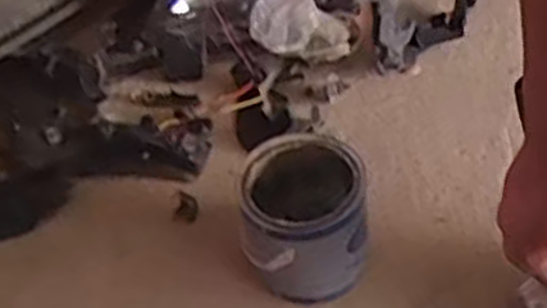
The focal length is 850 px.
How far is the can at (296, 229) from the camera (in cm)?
108.0
